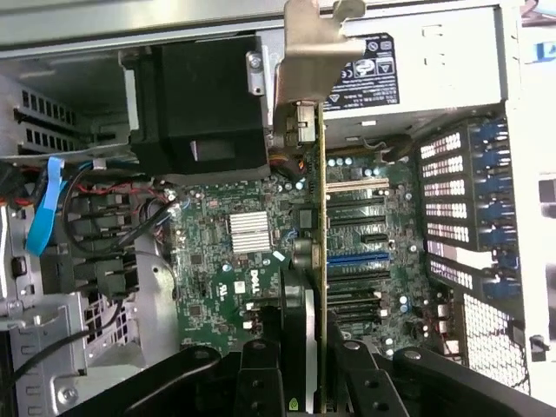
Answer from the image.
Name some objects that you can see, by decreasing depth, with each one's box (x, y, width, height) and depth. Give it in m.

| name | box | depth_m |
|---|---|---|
| green motherboard | [172, 156, 257, 198] | 0.385 |
| black cable | [138, 198, 24, 24] | 0.380 |
| silver heatsink | [229, 211, 42, 43] | 0.378 |
| black cable | [0, 300, 123, 99] | 0.297 |
| black cable | [29, 165, 19, 43] | 0.252 |
| blue plastic strap | [26, 157, 40, 99] | 0.232 |

